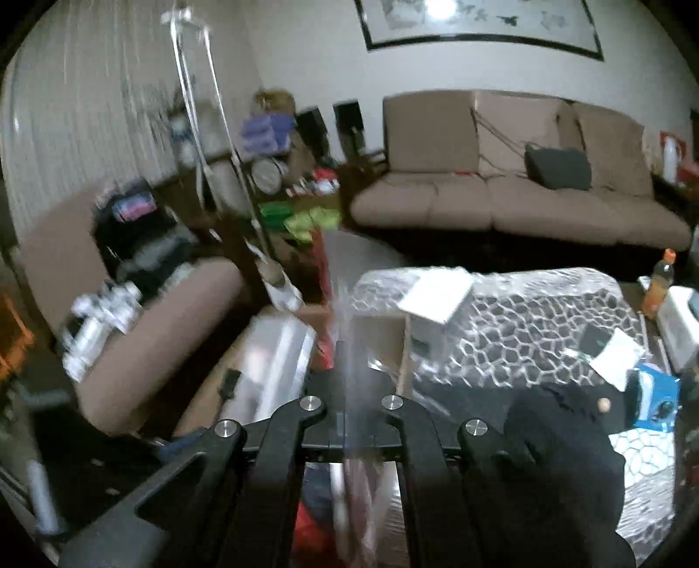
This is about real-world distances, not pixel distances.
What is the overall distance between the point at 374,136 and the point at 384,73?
1.530 ft

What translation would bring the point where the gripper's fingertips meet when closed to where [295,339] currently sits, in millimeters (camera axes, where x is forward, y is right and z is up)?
(147, -56, -24)

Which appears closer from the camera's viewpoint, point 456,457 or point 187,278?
point 456,457

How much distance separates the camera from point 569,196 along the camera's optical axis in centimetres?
85.7

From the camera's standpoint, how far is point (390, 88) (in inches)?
55.59

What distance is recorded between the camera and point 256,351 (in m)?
0.281

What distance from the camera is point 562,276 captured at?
1.486 ft

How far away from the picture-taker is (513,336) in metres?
0.394

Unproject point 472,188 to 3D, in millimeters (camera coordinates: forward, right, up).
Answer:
(1084, 569, 425)

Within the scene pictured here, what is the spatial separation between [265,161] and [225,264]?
103.4 centimetres

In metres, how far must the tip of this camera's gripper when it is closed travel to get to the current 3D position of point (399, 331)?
0.163

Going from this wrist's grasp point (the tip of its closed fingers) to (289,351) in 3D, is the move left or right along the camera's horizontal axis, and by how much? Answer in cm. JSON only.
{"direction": "left", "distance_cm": 6.0}

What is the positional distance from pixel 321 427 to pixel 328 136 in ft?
6.580

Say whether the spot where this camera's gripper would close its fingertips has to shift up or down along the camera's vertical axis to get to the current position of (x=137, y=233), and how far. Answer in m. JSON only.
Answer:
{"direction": "up", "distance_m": 0.198}

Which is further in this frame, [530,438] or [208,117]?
[208,117]

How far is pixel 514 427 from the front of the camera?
268 mm

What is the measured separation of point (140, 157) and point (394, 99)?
1.479 meters

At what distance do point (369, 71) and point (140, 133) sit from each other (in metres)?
1.440

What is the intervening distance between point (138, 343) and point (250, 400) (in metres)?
0.555

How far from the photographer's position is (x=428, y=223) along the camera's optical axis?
103.3 centimetres

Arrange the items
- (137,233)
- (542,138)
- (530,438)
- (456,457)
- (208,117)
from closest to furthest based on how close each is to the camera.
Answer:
(456,457), (530,438), (137,233), (542,138), (208,117)

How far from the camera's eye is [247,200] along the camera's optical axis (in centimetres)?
118.4

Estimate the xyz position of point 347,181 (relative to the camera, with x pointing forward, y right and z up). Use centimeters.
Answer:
(117.5, 0.2, 45.8)

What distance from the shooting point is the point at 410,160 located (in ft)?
4.720

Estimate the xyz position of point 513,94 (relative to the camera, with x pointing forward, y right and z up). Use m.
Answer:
(1.021, 0.936, 1.055)

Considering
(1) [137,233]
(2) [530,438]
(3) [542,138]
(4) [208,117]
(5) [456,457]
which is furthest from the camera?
(4) [208,117]

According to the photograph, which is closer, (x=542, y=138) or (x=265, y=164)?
(x=542, y=138)
